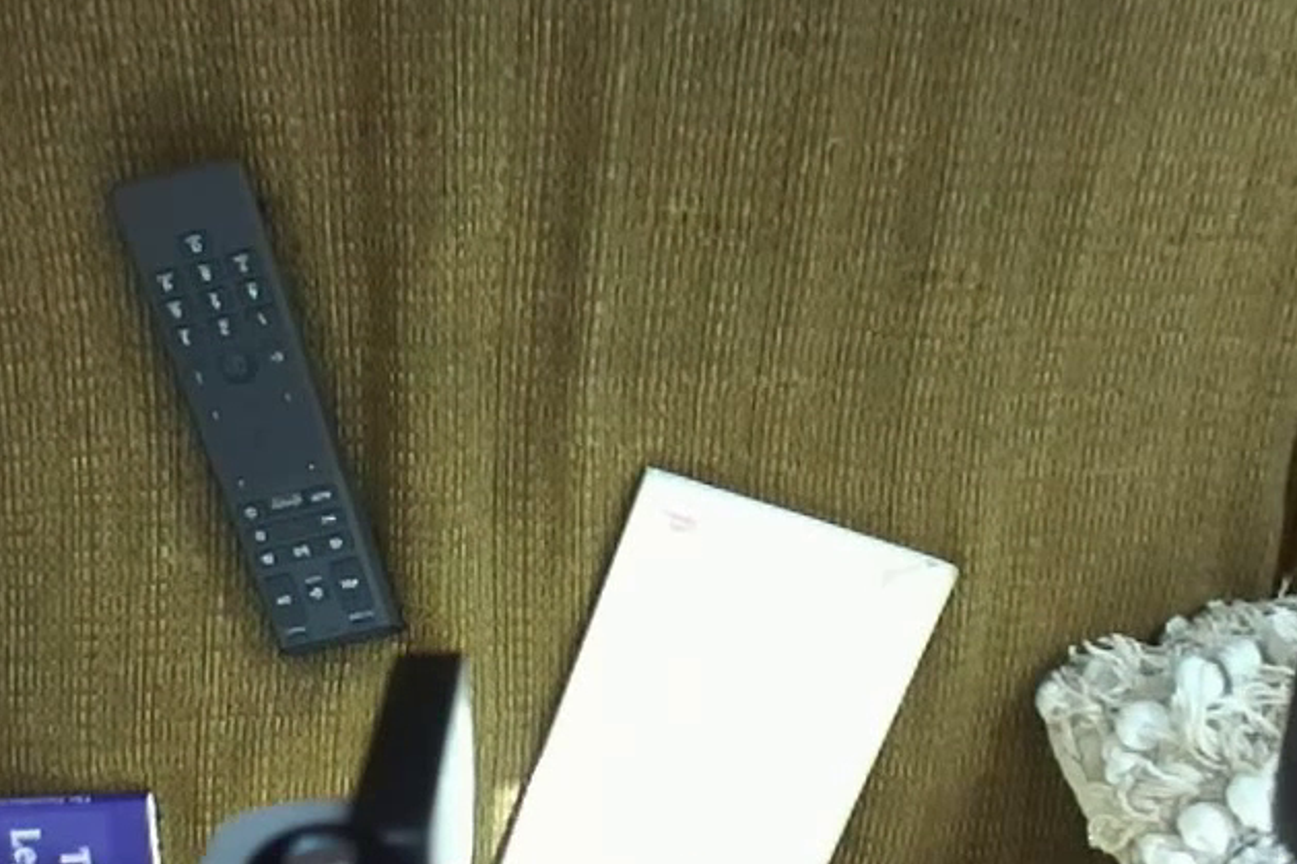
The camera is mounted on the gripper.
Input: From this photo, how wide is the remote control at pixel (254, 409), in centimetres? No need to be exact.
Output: ~4 cm
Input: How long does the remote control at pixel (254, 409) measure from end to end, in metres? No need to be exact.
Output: ~0.17 m
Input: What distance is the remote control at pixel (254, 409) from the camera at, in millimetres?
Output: ~513 mm
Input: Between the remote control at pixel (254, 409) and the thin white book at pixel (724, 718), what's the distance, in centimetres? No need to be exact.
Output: ~21 cm
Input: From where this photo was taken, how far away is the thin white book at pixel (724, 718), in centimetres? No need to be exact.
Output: ~58 cm
